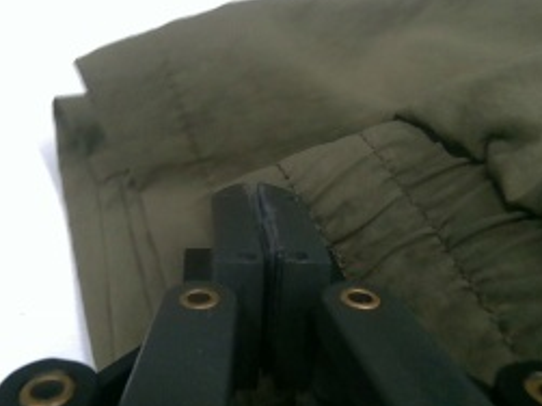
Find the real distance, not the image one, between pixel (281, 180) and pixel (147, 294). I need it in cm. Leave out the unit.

4.6

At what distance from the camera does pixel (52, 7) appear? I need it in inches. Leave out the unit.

6.0

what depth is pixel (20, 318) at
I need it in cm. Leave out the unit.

10.3

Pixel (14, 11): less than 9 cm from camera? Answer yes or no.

no

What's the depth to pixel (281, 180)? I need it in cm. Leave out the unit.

12.1

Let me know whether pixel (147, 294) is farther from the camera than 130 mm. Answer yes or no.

no

